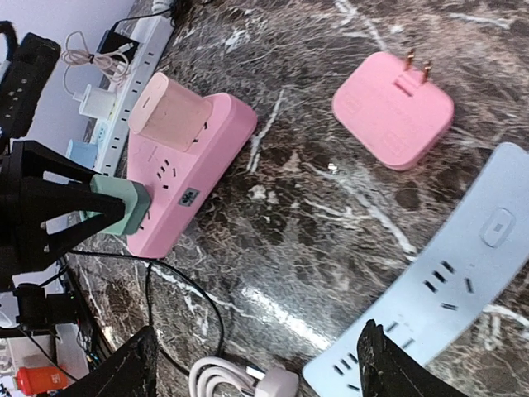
Question: After rotating the image 360 degrees, does the white socket strip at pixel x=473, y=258 appear to the left of the pink plug?
[A] no
[B] yes
Answer: A

Question: If the image were displayed upside down on a monitor, which of the pink plug or the white socket strip would a viewer see further up the screen?
[A] the pink plug
[B] the white socket strip
Answer: B

Question: With image x growing to the right, if the target is the pink plug and the gripper is at the white socket strip, is the error (target x minus gripper x) positive or negative?
[A] negative
[B] positive
Answer: A

